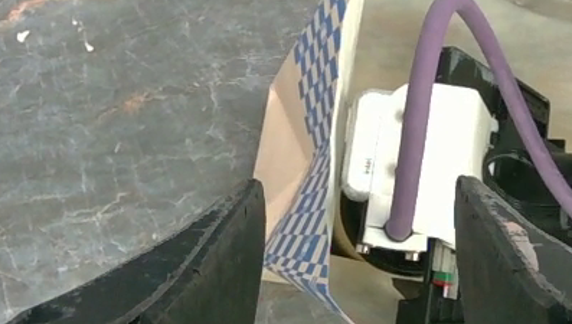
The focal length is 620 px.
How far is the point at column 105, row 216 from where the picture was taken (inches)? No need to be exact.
18 inches
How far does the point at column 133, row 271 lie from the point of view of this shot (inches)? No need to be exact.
4 inches
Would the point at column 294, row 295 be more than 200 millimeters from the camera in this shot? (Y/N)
Y
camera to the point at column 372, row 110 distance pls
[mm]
224 millimeters
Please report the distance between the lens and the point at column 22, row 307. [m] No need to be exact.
0.44 meters
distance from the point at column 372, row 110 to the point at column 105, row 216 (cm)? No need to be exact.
29 centimeters
